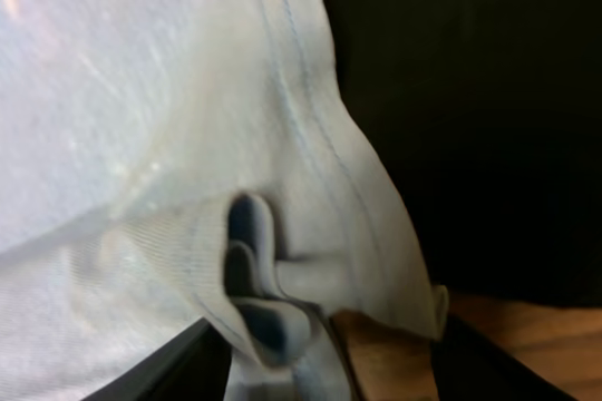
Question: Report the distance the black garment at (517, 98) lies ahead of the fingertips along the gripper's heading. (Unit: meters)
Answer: 0.021 m

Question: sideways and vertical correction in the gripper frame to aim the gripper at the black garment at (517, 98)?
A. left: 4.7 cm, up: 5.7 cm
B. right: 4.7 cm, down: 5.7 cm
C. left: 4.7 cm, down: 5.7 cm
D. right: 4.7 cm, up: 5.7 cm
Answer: D

